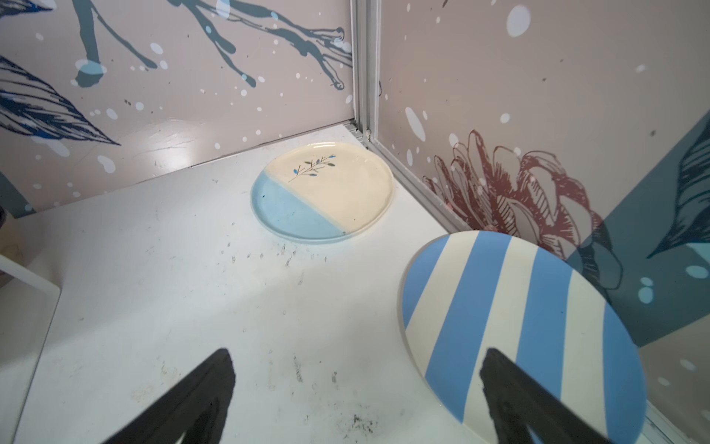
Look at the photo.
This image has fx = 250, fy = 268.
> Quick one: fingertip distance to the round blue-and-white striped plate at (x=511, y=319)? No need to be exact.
Approx. 22 cm
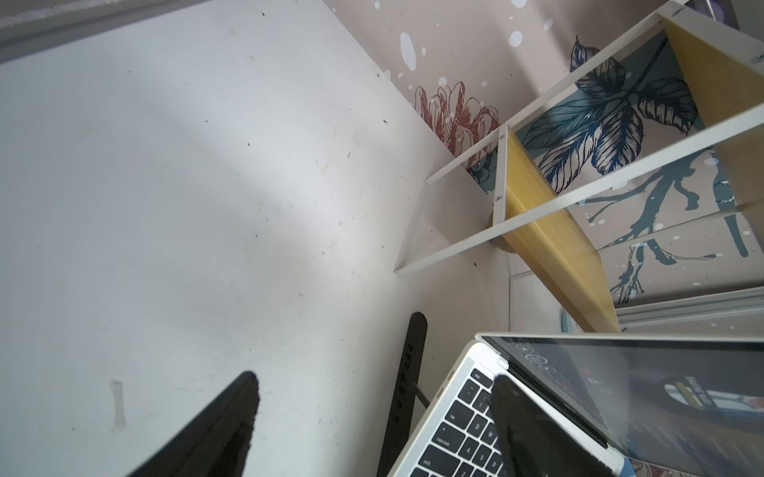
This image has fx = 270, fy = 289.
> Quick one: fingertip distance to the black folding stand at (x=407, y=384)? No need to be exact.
Approx. 25 cm
